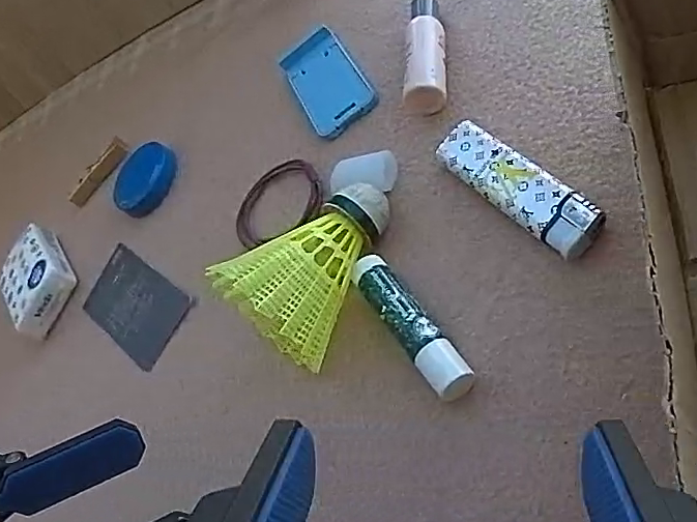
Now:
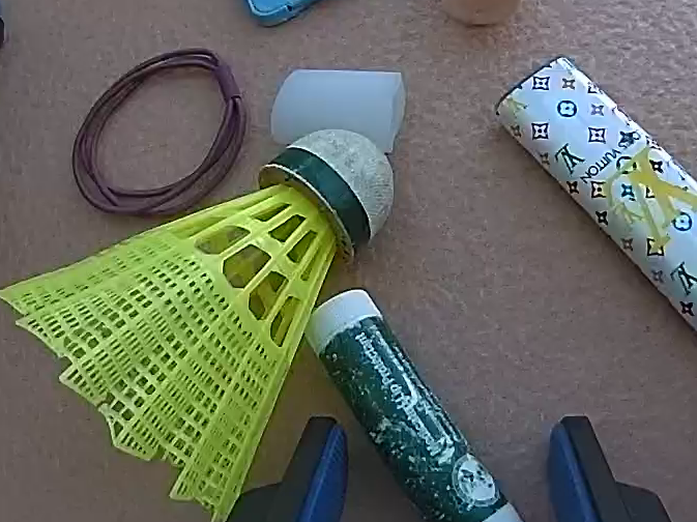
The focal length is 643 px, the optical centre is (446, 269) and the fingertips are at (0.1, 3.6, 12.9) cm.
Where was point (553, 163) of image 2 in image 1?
[461, 175]
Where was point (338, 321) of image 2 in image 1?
[363, 268]
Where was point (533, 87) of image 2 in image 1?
[449, 140]
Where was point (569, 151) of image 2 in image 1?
[466, 167]
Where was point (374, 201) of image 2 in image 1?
[376, 214]
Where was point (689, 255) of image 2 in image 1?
[526, 202]
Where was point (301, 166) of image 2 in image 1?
[339, 202]
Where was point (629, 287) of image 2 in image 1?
[509, 228]
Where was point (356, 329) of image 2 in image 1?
[371, 270]
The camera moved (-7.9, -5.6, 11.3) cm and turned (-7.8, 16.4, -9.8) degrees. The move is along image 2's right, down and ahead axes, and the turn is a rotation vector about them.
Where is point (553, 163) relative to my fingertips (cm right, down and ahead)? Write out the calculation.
Match in image 1: (461, 175)
Lens distortion: small
Corrected for the turn = (461, 175) rotated by (7.8, -16.4, 9.8) degrees = (296, 66)
Disparity in x = 296 − 553 = -257 px
Pixels from centre = 296 − 446 = -150 px
Depth = (focal length × move right − pixels from centre × move ahead) / disparity = (643 × (-7.9) − (-150) × 11.3) / (-257) = (-5079.7 − (-1695)) / (-257) = -3384.7 / (-257) = 13.2 cm
Right of the camera = (x − centre x) × depth / focal length = (553 − 446) × 13.2 / 643 = 2.2 cm
Down from the camera = (y − centre y) × depth / focal length = (163 − 269) × 13.2 / 643 = -2.2 cm
From the fingertips = (right, down, depth) − fingertips = (2.2, -2.2, 13.2) − (0.1, 3.6, 12.9) = (2.1, -5.8, 0.3) cm
Would closing now pinch that exact spot? no
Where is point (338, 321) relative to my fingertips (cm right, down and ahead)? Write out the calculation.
Match in image 1: (363, 268)
Lens distortion: small
Corrected for the turn = (363, 268) rotated by (7.8, -16.4, 9.8) degrees = (171, 144)
Disparity in y = 144 − 321 = -177 px
Pixels from centre = 144 − 269 = -125 px
Depth = (focal length × move down − pixels from centre × move ahead) / disparity = (643 × (-5.6) − (-125) × 11.3) / (-177) = (-3600.8 − (-1412.5)) / (-177) = -2188.3 / (-177) = 12.4 cm
Right of the camera = (x − centre x) × depth / focal length = (338 − 446) × 12.4 / 643 = -2.1 cm
Down from the camera = (y − centre y) × depth / focal length = (321 − 269) × 12.4 / 643 = 1.0 cm
From the fingertips = (right, down, depth) − fingertips = (-2.1, 1.0, 12.4) − (0.1, 3.6, 12.9) = (-2.2, -2.6, -0.5) cm
Would closing now pinch that exact spot? no
